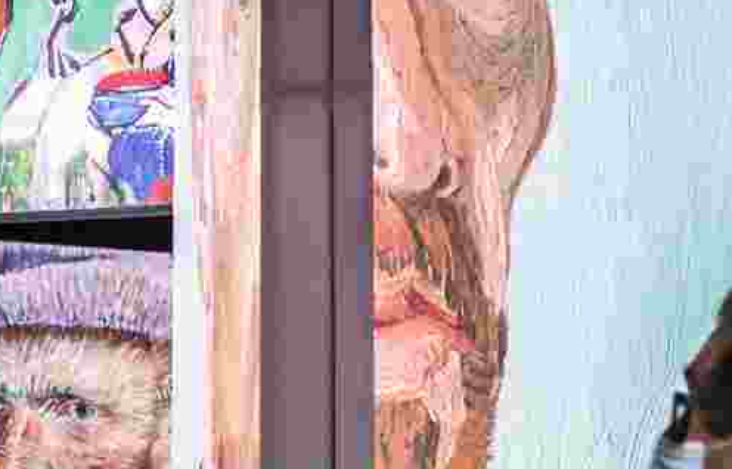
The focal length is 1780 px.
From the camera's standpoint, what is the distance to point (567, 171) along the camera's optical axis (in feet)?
11.8

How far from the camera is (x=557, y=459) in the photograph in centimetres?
353

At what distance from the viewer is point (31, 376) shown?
14.6 meters

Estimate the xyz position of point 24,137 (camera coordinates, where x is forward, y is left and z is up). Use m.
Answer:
(7.80, 1.46, 0.41)

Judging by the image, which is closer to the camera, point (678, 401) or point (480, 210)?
point (678, 401)

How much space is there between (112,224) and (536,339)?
11.6m

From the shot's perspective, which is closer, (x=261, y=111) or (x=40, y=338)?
(x=261, y=111)

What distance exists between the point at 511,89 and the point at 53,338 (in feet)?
37.5

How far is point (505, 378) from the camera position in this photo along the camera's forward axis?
3.57 metres

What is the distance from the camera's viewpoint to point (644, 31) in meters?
3.60

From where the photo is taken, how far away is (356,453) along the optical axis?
3596 millimetres

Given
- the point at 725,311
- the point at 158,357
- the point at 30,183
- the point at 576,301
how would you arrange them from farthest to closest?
1. the point at 158,357
2. the point at 30,183
3. the point at 576,301
4. the point at 725,311

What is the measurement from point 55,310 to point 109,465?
1.33 meters

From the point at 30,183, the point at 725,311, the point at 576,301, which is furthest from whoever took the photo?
the point at 30,183

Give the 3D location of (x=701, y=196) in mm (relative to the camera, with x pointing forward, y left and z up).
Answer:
(3520, -668, 75)

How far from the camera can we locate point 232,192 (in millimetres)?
3903

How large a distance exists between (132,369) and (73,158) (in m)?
6.58

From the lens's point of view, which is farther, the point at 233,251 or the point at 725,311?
the point at 233,251

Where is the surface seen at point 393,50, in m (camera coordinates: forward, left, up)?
(3.69, -0.06, 0.38)

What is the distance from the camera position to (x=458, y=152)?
3657 mm

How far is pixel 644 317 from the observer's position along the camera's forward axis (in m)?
3.52

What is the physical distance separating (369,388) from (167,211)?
157 inches

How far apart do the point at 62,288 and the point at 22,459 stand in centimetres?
140
